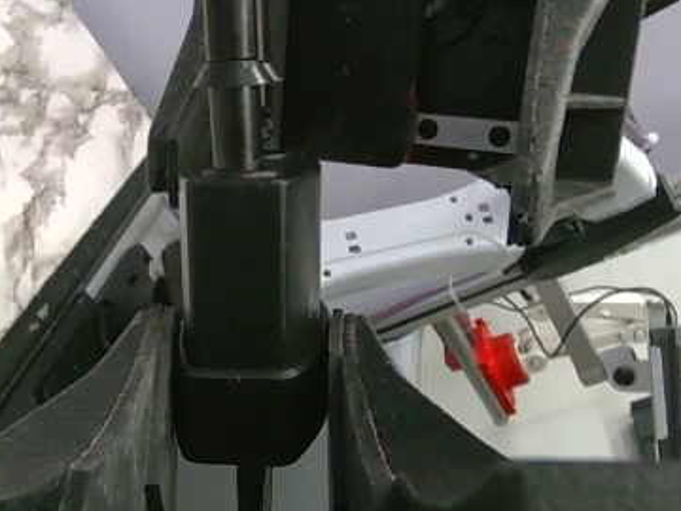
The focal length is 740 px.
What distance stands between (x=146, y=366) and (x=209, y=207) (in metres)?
0.026

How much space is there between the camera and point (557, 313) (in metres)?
0.857

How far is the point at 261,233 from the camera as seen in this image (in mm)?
115

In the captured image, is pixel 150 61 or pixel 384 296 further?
pixel 384 296

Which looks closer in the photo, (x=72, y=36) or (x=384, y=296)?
(x=72, y=36)

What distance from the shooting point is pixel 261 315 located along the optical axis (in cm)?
11.8

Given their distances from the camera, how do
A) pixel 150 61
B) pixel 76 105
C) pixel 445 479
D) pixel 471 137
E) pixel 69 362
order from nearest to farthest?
1. pixel 445 479
2. pixel 471 137
3. pixel 69 362
4. pixel 76 105
5. pixel 150 61

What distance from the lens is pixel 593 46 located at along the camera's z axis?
0.601 ft

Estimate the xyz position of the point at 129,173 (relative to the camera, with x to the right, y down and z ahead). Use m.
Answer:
(-0.201, -0.078, 0.693)

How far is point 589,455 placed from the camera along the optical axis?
108.13 inches

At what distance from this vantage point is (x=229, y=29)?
0.112m

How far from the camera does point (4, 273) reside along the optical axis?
50.4 centimetres

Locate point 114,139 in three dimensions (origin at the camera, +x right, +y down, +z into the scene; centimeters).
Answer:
(-21.6, -11.1, 69.2)

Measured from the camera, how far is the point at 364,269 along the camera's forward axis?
0.520 meters

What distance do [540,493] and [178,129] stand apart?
120 mm

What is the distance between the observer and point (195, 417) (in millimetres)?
123

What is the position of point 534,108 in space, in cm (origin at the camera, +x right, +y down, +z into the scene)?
(3.6, -2.8, 14.2)

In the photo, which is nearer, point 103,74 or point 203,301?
point 203,301

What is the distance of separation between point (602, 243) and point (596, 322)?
37.1 centimetres

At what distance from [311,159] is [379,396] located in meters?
0.050

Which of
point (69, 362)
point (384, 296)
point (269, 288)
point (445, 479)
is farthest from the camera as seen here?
point (384, 296)

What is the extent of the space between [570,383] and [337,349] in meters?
2.982

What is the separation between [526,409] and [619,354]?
2184mm
